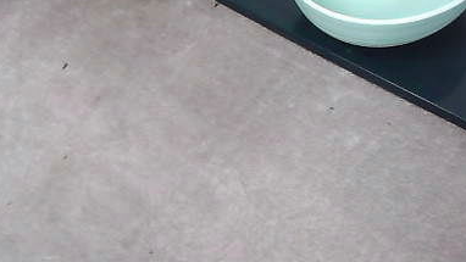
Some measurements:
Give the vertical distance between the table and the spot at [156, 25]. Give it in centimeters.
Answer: Approximately 0.0 centimeters
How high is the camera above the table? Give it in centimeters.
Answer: Approximately 31.8 centimeters
